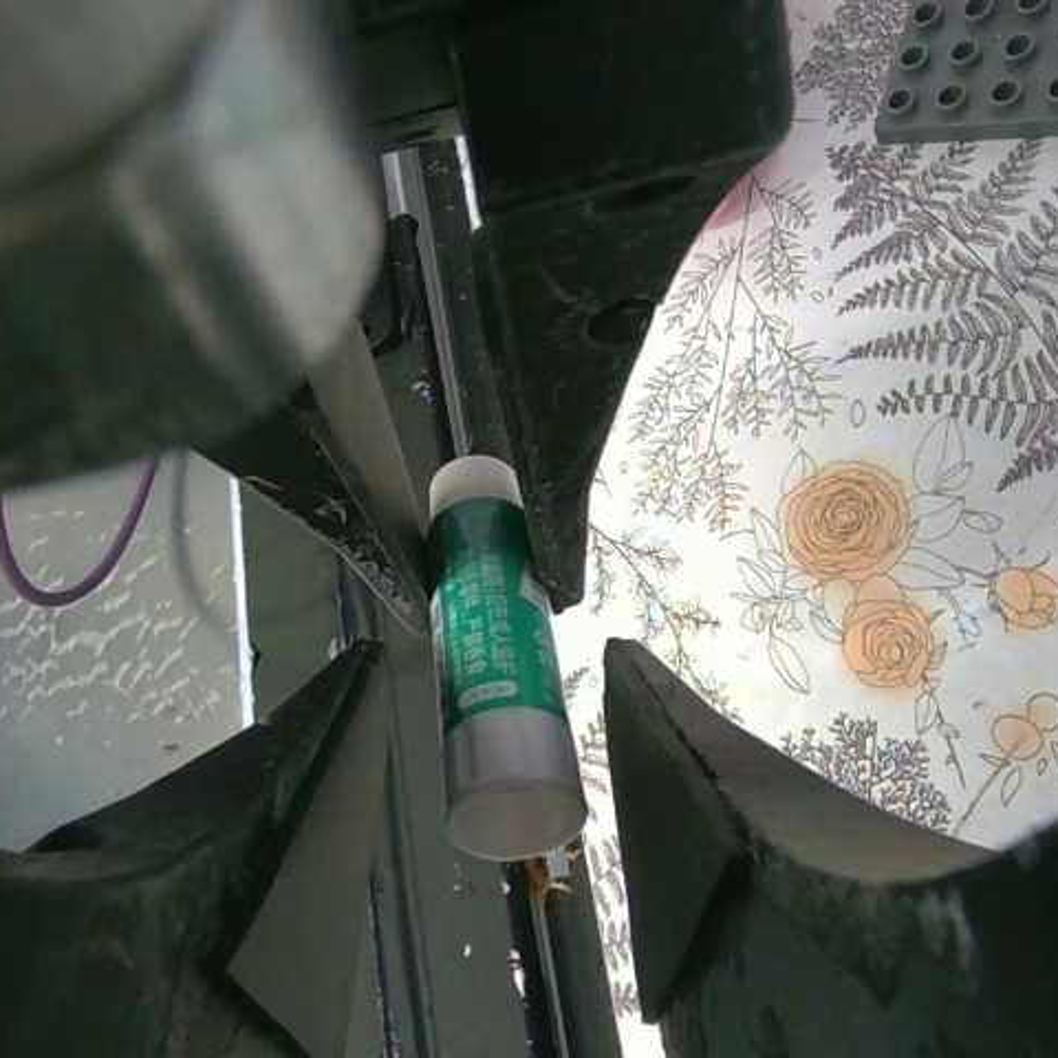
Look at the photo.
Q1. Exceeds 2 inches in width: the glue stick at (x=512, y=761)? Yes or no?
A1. no

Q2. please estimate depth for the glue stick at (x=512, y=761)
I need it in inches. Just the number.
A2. 5.0

